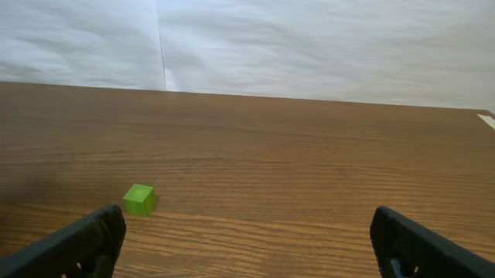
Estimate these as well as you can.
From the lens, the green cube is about 299 millimetres away.
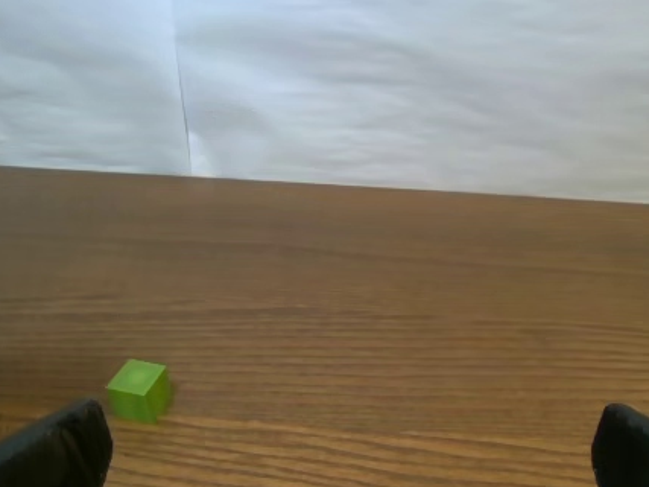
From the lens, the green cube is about 297 millimetres away.
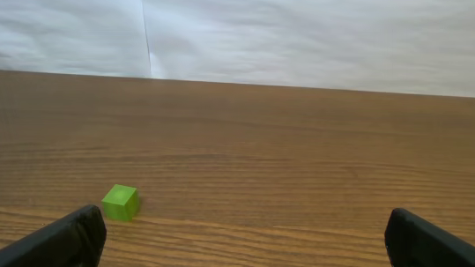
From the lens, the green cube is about 298 millimetres away.
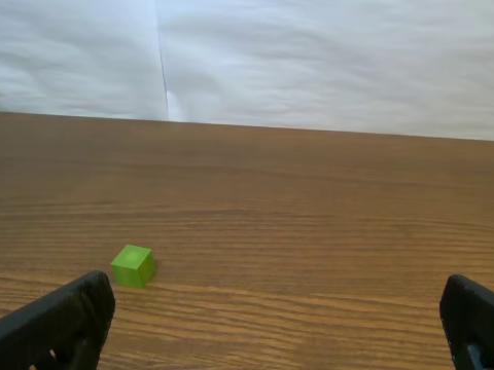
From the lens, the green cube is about 297 millimetres away.
